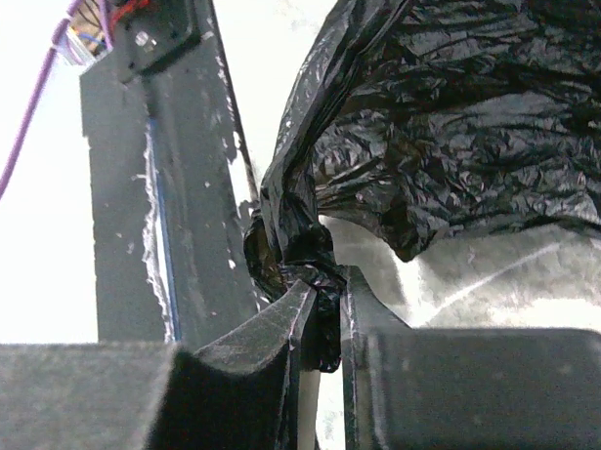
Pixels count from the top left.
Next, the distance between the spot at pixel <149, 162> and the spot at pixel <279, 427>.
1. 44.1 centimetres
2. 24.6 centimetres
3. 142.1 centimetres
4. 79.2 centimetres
2
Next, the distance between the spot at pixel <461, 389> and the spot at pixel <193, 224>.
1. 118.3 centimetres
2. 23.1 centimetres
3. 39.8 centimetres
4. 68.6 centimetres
2
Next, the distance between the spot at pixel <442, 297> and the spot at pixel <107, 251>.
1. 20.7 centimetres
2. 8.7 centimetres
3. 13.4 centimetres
1
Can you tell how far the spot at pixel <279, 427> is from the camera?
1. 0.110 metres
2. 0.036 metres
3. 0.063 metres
3
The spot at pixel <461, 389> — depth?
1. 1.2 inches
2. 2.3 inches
1
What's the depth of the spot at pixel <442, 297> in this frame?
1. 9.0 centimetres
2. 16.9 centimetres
2
